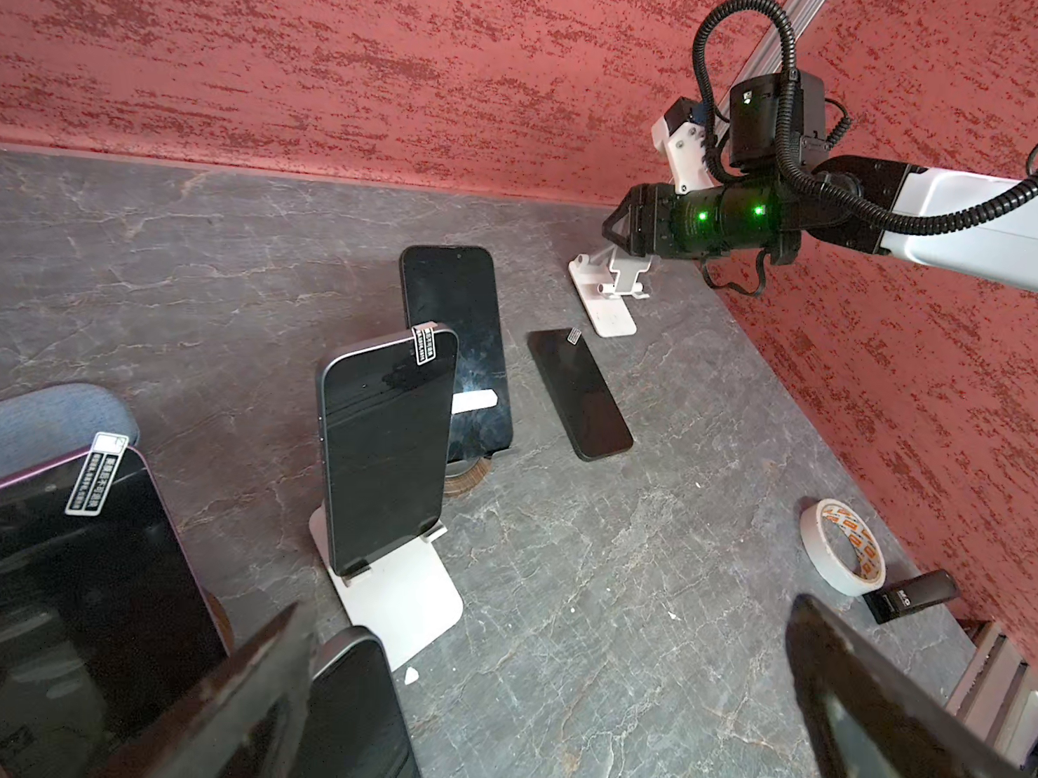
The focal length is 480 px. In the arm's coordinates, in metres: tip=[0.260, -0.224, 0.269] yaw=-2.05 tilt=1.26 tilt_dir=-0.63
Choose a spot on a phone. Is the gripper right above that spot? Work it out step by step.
Phone: at (355, 709)
Spot straight below the gripper: (407, 728)
Error right in the image ~ -0.022 m
Error up in the image ~ 0.002 m
Image right, in the arm's axes = (cos(yaw), sin(yaw)) = (cos(-2.05), sin(-2.05)) = (-0.461, -0.887)
Image up, in the arm's axes = (-sin(yaw), cos(yaw)) = (0.887, -0.461)
Move = error right * image right + error up * image up = -0.022 * (-0.461, -0.887) + 0.002 * (0.887, -0.461) = (0.012, 0.019) m
Target = tip + move = (0.260, -0.224) + (0.012, 0.019) = (0.272, -0.205) m
Length of the move = sqrt(0.012**2 + 0.019**2) = 0.022 m
Lined up (within 0.02 m)? 0.022 >= 0.02, so no
